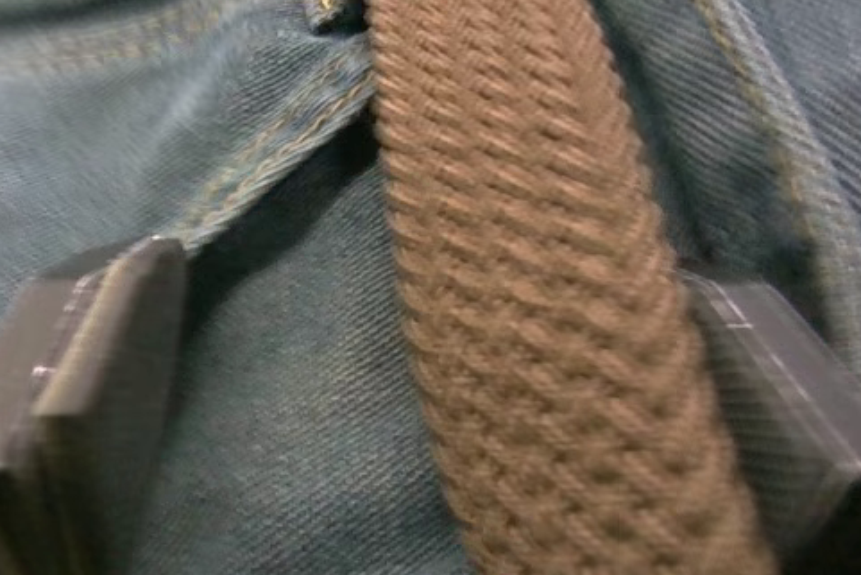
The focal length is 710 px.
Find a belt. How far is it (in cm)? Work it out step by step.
Pixel: (530, 294)
Edge pixels: (407, 343), (673, 257)
Size in pixels = √((673 - 407)² + (343 - 257)²) = 280 px
Actual size ≈ 3.0 cm
Distance from the camera = focal length × actual size / size in pixels = 710 × 3.0 / 280 = 7.6 cm
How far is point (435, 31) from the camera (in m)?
0.093
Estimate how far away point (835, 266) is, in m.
0.080
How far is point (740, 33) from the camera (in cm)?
8.6
